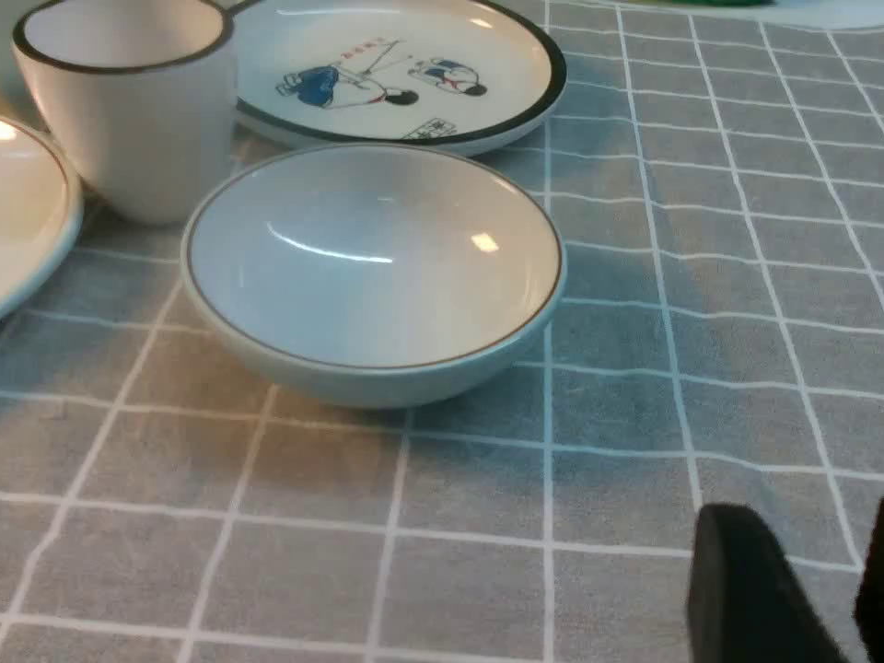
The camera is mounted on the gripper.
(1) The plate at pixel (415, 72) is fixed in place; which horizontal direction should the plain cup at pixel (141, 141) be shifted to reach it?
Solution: Right.
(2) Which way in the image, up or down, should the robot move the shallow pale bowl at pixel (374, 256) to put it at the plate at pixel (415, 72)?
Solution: Up.
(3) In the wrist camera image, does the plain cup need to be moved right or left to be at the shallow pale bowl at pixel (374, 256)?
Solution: Right.
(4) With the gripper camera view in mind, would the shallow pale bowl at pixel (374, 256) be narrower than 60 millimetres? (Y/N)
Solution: N.
